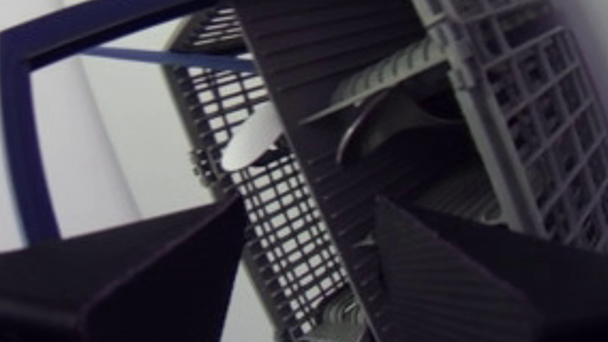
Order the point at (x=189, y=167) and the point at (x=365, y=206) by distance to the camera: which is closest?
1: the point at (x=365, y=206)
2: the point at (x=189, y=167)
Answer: 1
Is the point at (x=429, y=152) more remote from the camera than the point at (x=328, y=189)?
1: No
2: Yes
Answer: 2
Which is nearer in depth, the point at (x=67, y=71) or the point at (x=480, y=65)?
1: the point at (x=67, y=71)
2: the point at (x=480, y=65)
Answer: 2
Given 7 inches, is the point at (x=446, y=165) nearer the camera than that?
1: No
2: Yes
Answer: 1
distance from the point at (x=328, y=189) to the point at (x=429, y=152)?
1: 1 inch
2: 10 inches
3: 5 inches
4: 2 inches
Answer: 4
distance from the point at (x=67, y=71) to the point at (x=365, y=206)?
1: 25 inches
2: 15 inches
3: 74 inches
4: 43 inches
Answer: 1
